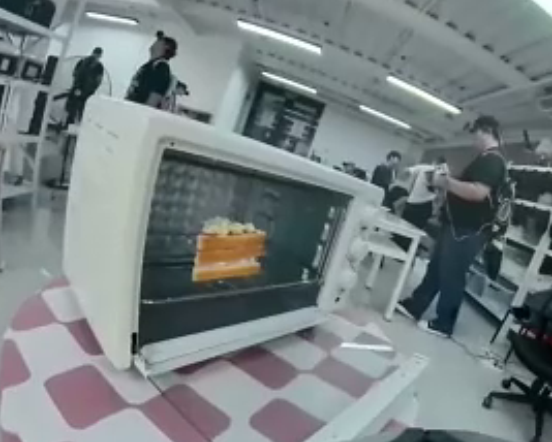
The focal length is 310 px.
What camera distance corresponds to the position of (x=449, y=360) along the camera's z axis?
1.800 m

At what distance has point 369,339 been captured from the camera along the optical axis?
0.532 m

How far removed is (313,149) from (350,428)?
515.4 cm

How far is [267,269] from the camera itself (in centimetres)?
49.9

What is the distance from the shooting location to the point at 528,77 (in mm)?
2689

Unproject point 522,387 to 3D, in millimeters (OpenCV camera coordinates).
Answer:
(1543, 1108, 1419)

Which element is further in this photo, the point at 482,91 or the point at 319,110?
the point at 319,110

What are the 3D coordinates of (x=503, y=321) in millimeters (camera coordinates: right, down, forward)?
(2051, 916, 2259)

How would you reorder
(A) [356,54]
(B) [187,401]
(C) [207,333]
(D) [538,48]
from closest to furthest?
(B) [187,401]
(C) [207,333]
(D) [538,48]
(A) [356,54]

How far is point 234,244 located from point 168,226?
0.101m

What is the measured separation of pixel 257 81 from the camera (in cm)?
548.4

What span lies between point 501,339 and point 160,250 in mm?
3044

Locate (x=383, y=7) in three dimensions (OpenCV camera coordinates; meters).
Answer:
(0.874, -2.208, 2.849)

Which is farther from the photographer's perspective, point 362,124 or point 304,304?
point 362,124

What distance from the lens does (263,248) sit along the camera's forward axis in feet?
1.576

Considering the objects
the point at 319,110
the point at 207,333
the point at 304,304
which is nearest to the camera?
the point at 207,333

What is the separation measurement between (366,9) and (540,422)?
414.0cm

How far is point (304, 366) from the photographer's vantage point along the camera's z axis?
1.384ft

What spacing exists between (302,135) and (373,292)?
3.288 m

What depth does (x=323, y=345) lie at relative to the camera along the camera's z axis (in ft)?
1.598

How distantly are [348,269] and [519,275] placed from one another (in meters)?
3.023

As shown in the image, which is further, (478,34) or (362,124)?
(362,124)

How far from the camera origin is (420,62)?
3.754 metres
